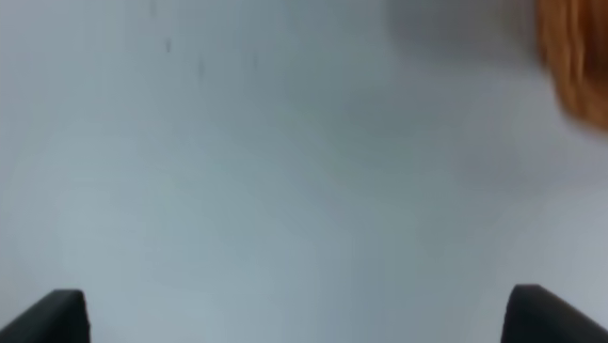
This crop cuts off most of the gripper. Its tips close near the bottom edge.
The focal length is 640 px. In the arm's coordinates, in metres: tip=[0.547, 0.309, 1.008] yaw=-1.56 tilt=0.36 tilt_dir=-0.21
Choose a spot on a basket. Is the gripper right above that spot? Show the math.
Basket: at (573, 22)
Going straight down, the gripper lands at: (247, 201)
Gap right in the picture ≈ 0.190 m
Gap up in the picture ≈ 0.104 m
Picture right, in the arm's axes = (cos(yaw), sin(yaw)) = (cos(-1.56), sin(-1.56)) = (0.011, -1.000)
Picture up, in the arm's axes = (-sin(yaw), cos(yaw)) = (1.000, 0.011)
Move = gap right * picture right + gap up * picture up = 0.190 * (0.011, -1.000) + 0.104 * (1.000, 0.011) = (0.106, -0.189) m
New position = tip + move = (0.547, 0.309) + (0.106, -0.189) = (0.653, 0.120) m
Length of the move = sqrt(0.106^2 + (-0.189)^2) = 0.217 m
Lined up (within 0.02 m)? 0.217 >= 0.02, so no
